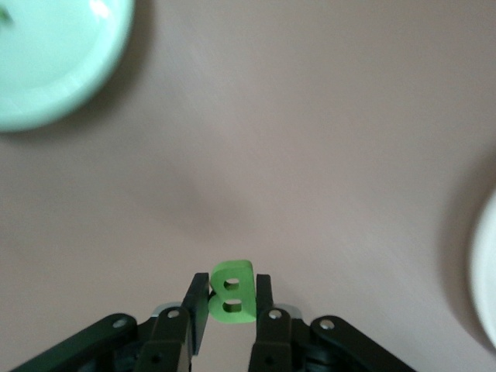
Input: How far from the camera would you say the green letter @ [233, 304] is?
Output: 0.153 m
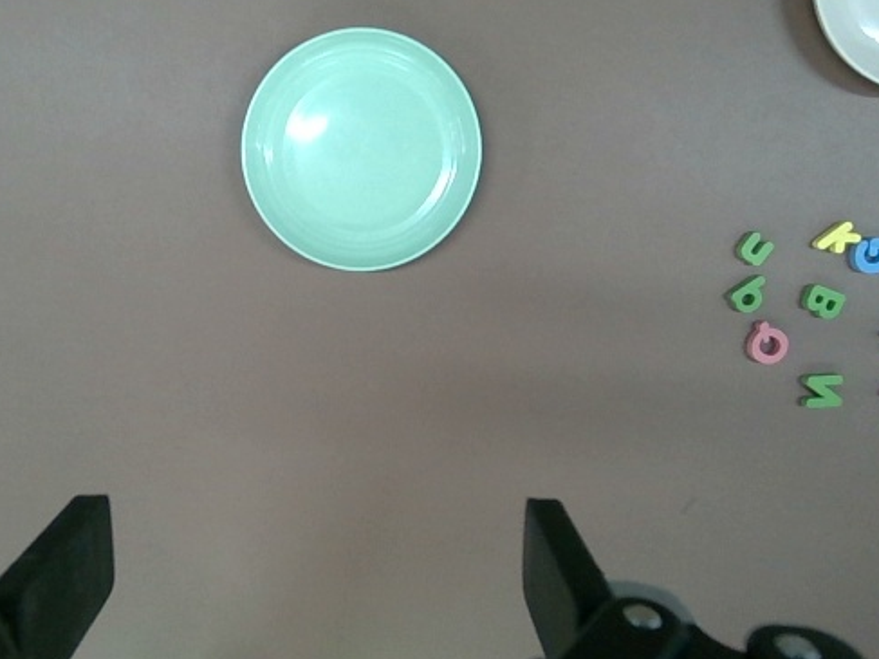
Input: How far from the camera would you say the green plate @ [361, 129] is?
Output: 0.600 m
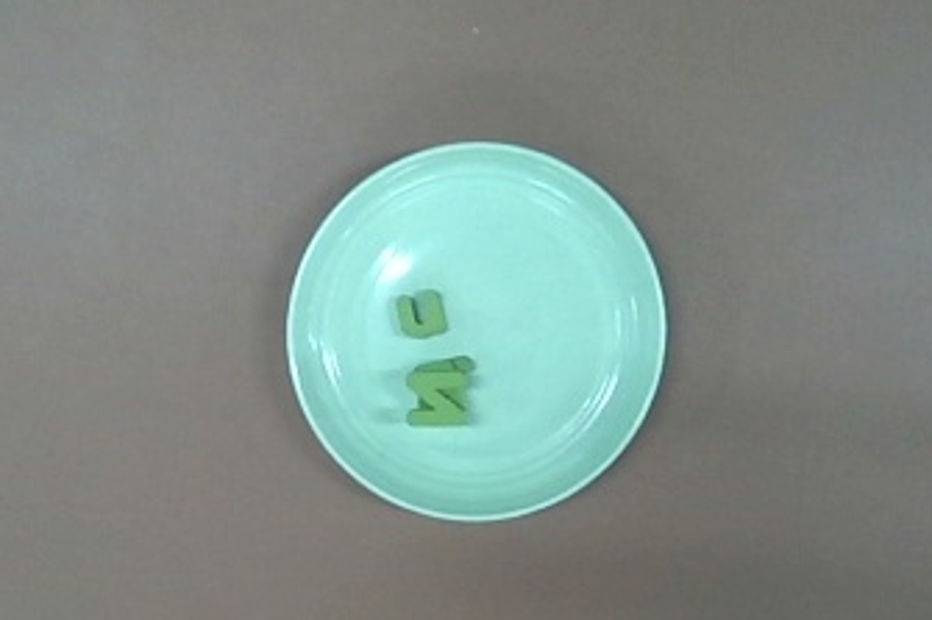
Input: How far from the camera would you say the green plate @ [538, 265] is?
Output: 0.585 m
